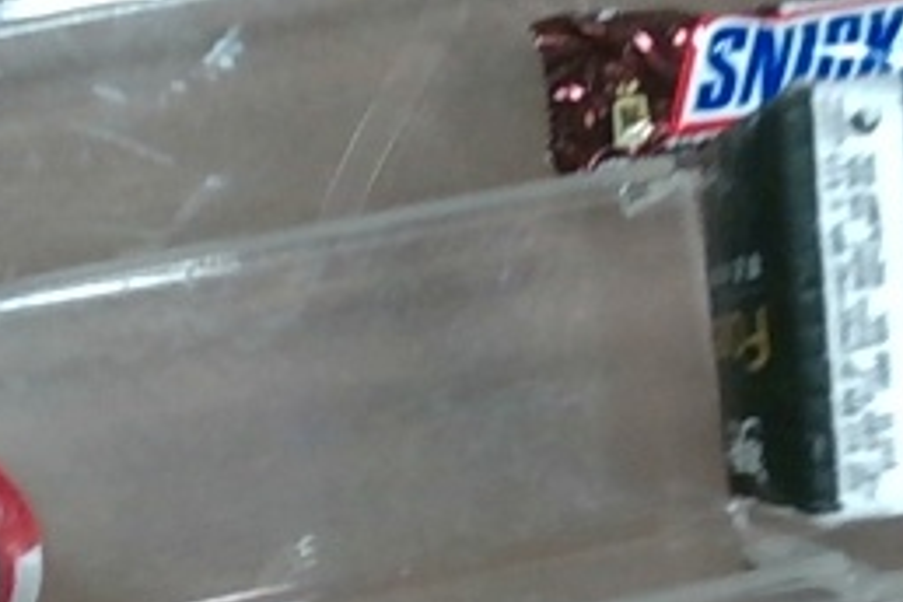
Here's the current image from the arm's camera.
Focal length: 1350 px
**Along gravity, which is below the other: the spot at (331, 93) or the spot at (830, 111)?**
The spot at (331, 93).

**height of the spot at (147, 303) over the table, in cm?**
Approximately 7.5 centimeters.

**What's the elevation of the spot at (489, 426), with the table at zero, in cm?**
Approximately 5.8 centimeters.

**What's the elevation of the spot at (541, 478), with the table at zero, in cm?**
Approximately 5.2 centimeters.

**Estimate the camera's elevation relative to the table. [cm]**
Approximately 36.5 centimeters.

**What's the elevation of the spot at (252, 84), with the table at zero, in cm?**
Approximately 0.0 centimeters.

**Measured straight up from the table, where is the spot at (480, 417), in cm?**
Approximately 5.9 centimeters.

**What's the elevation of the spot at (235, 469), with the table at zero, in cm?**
Approximately 5.5 centimeters.

